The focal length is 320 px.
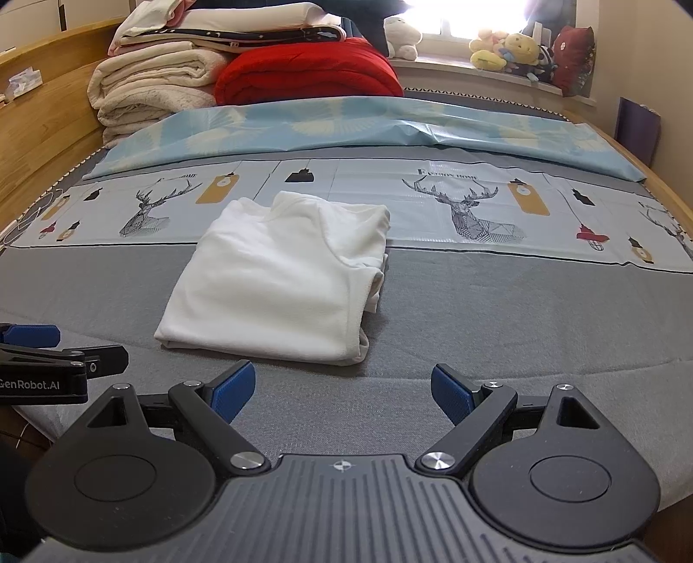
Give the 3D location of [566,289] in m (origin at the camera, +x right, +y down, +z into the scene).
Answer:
(0.304, -0.003, 0.370)

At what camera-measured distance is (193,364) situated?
1.045ft

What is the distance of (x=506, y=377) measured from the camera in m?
0.291

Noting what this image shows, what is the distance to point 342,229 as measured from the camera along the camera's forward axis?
406 millimetres

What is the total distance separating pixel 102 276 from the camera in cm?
43.9

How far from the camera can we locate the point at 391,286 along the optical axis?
0.391 metres

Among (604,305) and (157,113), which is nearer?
(604,305)

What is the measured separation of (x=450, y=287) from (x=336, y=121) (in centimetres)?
62.1

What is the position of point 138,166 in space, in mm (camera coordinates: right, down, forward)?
(-611, -373, 776)

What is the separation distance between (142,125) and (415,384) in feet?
3.945

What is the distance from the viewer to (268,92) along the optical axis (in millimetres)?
830

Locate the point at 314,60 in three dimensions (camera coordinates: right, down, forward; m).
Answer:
(-0.082, -0.648, 0.745)

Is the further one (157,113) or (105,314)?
(157,113)

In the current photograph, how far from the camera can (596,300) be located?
0.351 metres

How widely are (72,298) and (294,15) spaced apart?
96.6cm

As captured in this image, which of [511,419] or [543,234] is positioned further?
[543,234]

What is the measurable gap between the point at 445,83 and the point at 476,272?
1195 mm

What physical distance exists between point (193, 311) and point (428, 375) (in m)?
0.258

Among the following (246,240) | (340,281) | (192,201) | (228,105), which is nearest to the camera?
(340,281)

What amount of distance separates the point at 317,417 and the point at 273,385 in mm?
57

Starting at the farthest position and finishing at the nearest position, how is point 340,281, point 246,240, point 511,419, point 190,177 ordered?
point 190,177 > point 246,240 > point 340,281 > point 511,419

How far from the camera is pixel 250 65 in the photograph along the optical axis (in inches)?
29.93

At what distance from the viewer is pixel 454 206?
1.711 ft
